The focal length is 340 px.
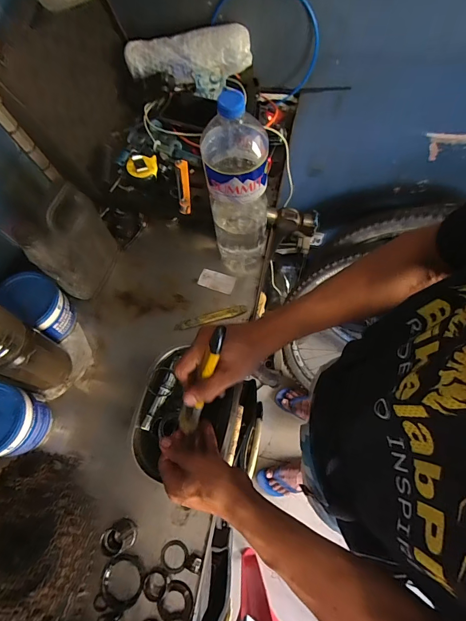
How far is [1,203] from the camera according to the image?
0.533 m

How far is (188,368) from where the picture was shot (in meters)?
0.416

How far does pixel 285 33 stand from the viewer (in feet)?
2.284

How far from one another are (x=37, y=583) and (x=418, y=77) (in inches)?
44.50

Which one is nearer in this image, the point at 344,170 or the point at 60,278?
the point at 60,278

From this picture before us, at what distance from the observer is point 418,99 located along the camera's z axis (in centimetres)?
80.2

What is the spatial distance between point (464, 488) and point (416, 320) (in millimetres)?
157

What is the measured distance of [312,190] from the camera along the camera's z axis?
1.059 m

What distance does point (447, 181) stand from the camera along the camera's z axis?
3.117ft

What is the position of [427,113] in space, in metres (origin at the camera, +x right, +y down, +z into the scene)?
(0.477, -0.485, 0.841)

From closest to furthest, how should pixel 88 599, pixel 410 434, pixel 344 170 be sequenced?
1. pixel 410 434
2. pixel 88 599
3. pixel 344 170

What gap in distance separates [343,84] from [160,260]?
1.878 ft

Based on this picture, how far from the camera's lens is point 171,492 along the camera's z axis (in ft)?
1.355

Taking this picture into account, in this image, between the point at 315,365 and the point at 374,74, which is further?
the point at 315,365

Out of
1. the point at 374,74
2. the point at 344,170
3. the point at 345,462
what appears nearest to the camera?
the point at 345,462

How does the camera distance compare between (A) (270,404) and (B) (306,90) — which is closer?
(B) (306,90)

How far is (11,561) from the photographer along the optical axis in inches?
18.14

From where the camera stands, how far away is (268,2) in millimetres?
637

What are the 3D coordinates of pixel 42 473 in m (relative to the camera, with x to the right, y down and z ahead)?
(-0.289, 0.247, 0.516)

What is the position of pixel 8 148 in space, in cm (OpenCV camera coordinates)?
(-35.3, -25.4, 53.5)

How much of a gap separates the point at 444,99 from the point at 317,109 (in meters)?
0.288

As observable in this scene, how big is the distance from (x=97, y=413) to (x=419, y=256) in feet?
1.762

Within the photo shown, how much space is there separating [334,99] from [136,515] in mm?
939
